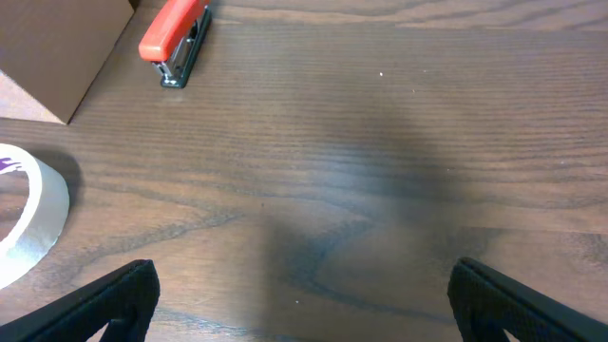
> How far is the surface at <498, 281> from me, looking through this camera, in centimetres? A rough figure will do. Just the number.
8
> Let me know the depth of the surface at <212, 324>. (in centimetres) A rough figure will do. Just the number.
17
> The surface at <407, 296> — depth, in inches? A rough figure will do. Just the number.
7
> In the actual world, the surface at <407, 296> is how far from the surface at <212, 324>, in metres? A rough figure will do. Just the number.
0.11
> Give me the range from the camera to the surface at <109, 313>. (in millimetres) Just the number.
74
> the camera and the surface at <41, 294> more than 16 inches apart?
No.
